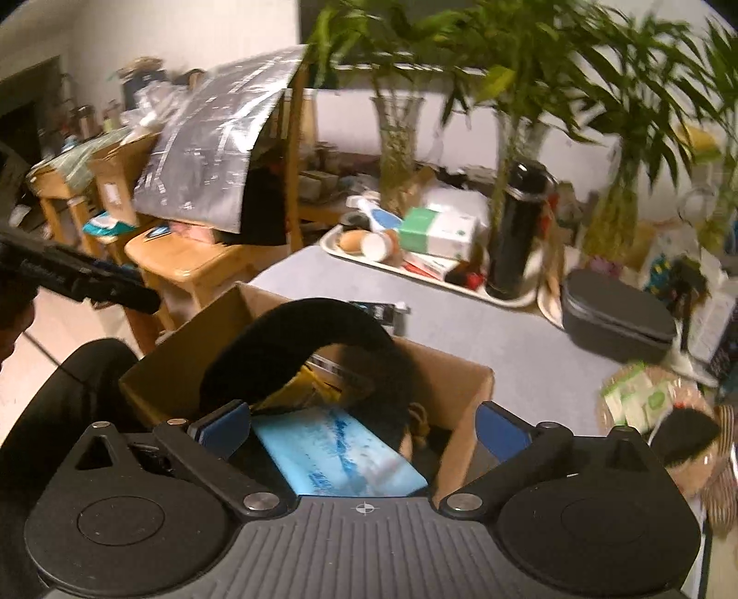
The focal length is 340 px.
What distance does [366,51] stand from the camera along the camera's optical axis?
0.524 meters

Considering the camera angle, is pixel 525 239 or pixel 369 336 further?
pixel 525 239

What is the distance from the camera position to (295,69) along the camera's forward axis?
674 mm

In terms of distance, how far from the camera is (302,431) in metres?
0.238

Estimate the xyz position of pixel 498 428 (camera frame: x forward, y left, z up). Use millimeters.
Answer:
(110, -46, -38)

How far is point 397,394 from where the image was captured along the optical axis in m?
0.253

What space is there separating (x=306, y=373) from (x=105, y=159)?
3.591 feet

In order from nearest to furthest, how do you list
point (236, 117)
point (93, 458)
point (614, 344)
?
point (93, 458) → point (614, 344) → point (236, 117)

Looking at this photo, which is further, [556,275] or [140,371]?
[556,275]

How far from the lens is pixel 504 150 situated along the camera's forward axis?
0.541m

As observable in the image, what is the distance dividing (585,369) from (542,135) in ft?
1.326

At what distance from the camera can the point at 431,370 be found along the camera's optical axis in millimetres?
265

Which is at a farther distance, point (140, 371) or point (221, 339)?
point (221, 339)

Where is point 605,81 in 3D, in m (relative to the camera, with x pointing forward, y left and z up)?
(0.411, -0.452, 0.449)

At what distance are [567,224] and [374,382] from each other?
82.9cm

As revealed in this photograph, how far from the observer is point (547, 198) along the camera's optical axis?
17.01 inches

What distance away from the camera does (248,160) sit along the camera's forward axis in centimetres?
68.4

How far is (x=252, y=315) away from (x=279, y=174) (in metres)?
0.674

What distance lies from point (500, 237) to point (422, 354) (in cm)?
34.3

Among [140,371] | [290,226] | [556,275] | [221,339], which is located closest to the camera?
[140,371]

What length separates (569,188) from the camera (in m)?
0.797

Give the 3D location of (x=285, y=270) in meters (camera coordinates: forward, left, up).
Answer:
(0.650, 0.153, 0.095)

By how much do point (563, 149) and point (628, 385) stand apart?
85.4 cm
